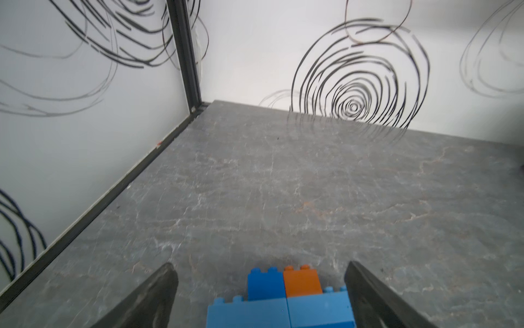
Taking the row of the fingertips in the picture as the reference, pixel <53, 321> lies below it.
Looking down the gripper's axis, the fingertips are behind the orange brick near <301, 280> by 40 millimetres.
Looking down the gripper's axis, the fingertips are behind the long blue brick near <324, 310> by 20 millimetres.
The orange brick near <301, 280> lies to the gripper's right.
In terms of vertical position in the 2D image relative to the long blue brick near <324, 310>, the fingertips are further up.
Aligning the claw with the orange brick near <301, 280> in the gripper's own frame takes 37 millimetres right and 70 millimetres down.
